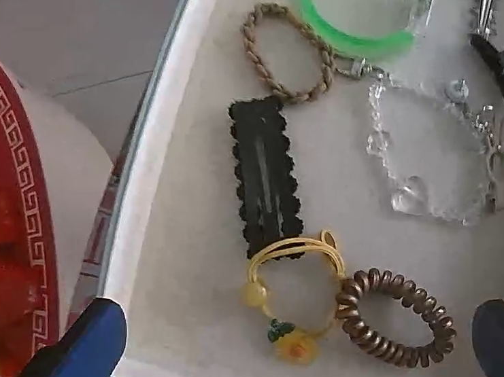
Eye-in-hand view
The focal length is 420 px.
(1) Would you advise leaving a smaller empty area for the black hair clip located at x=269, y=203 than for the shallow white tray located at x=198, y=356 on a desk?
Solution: Yes
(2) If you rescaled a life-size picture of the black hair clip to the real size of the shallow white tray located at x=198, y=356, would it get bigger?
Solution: Yes
